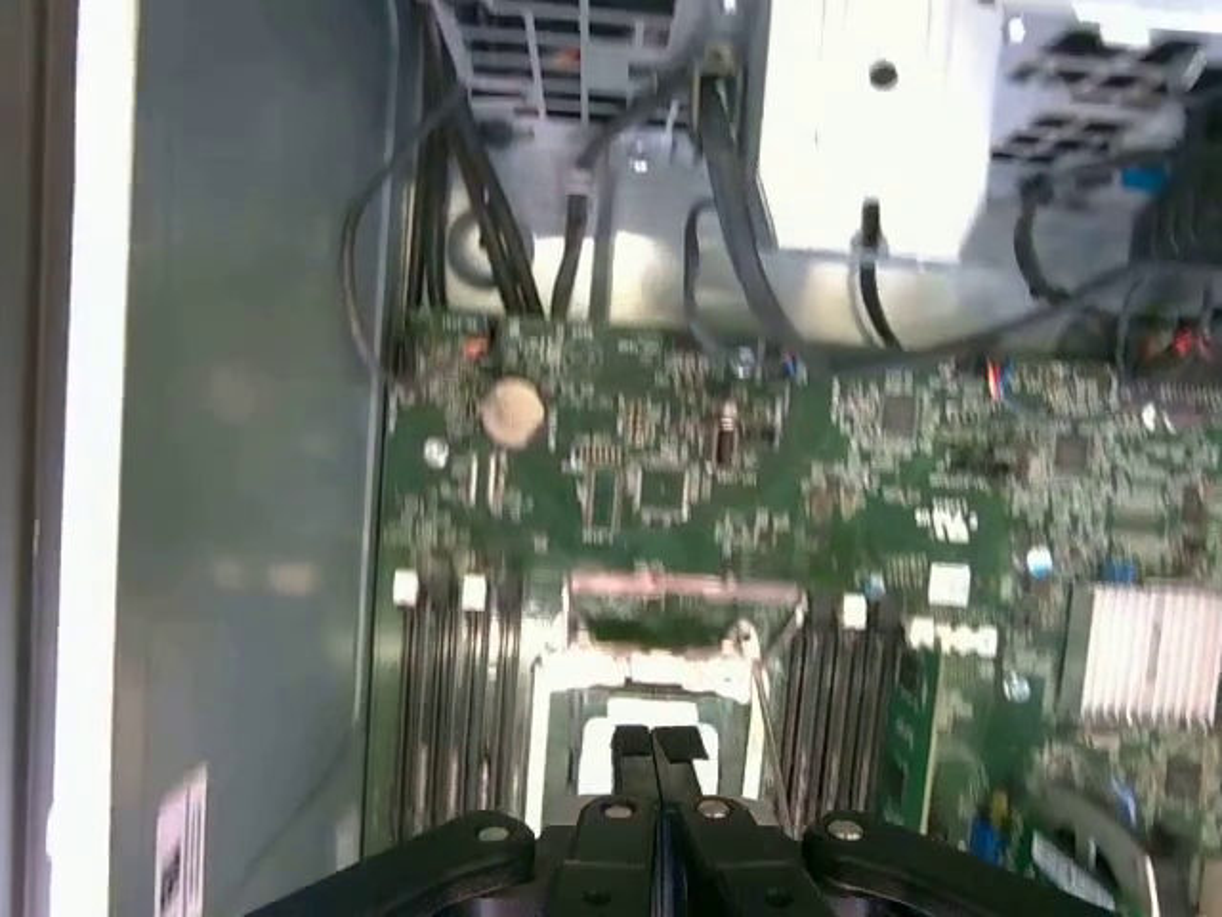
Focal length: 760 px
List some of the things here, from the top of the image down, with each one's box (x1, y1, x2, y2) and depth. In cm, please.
1. black cable: [550, 42, 703, 321]; 20.5 cm
2. black cable: [699, 80, 804, 350]; 16.6 cm
3. black cable: [340, 88, 466, 395]; 21.2 cm
4. black cable: [1012, 149, 1170, 306]; 24.0 cm
5. black cable: [857, 201, 903, 350]; 16.1 cm
6. green circuit board: [376, 315, 1222, 852]; 24.7 cm
7. black memory slot: [493, 577, 523, 812]; 24.7 cm
8. black memory slot: [422, 579, 456, 827]; 24.1 cm
9. black memory slot: [433, 583, 464, 825]; 24.6 cm
10. silver heat sink: [1062, 585, 1222, 728]; 24.3 cm
11. black memory slot: [464, 586, 496, 810]; 24.8 cm
12. black memory slot: [405, 588, 437, 837]; 24.4 cm
13. black memory slot: [391, 606, 418, 841]; 24.7 cm
14. black memory slot: [808, 625, 840, 820]; 24.5 cm
15. black memory slot: [781, 627, 810, 814]; 24.6 cm
16. black memory slot: [846, 629, 886, 810]; 24.9 cm

